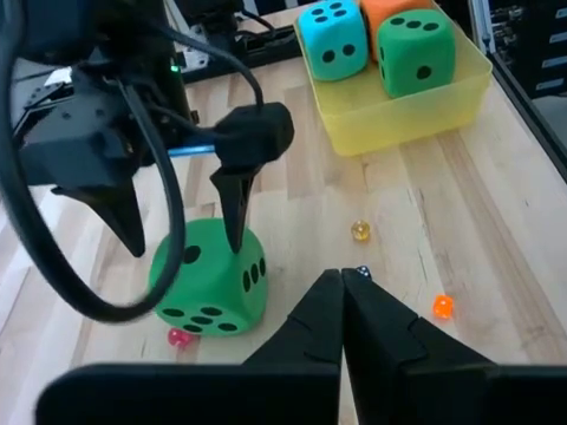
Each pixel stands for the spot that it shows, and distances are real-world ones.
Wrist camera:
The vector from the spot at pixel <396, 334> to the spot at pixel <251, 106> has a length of 0.23 metres.
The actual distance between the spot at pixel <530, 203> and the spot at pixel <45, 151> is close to 0.39 metres.
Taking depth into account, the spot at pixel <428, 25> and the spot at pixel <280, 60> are 0.26 metres apart.
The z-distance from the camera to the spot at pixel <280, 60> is 0.62 metres.
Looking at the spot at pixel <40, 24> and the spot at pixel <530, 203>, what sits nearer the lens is the spot at pixel <40, 24>.
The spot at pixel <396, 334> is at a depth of 0.07 metres.
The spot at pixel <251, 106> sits 0.27 metres from the camera.
